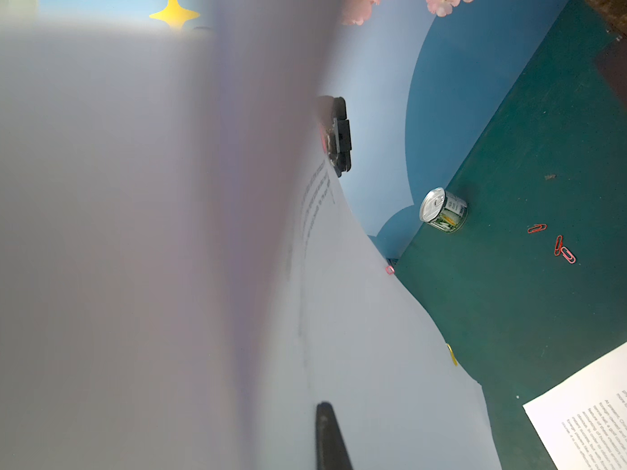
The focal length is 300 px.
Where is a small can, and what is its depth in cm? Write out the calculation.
Pixel: (444, 207)
Edges: (424, 200), (464, 220)
Span in the image = √((464 − 424)² + (220 − 200)²) = 45 px
Actual span ≈ 9.2 cm
Depth = focal length × actual span / span in the image = 300 × 9.2 / 45 = 61.3 cm
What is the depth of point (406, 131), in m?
0.730
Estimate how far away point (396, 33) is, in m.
0.643
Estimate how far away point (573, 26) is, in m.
0.543
